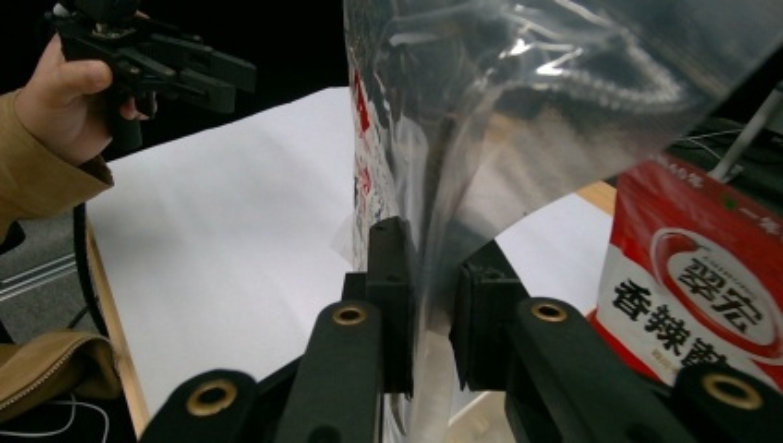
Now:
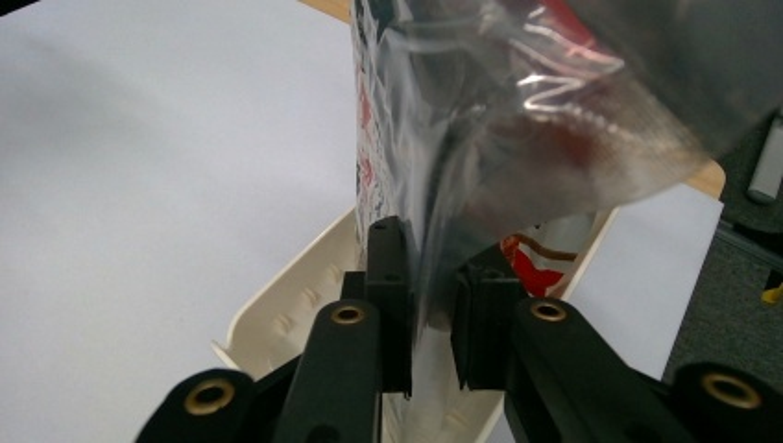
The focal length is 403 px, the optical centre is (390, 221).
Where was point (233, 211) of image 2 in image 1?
hidden
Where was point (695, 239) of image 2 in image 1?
out of view
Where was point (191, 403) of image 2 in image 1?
on the gripper
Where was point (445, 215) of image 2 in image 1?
moved
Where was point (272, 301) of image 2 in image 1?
[457, 426]
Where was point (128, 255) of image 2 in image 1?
hidden
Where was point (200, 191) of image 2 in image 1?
hidden
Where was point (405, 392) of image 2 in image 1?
on the gripper
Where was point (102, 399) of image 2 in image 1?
out of view
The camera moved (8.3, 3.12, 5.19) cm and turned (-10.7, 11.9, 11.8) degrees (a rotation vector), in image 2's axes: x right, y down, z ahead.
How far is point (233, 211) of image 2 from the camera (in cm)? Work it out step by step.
Same point in image 1: hidden, so can't triangulate
Depth ~ 33.9 cm
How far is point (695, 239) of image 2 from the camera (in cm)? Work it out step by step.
Same point in image 1: out of view, so can't triangulate
Depth ~ 34.3 cm
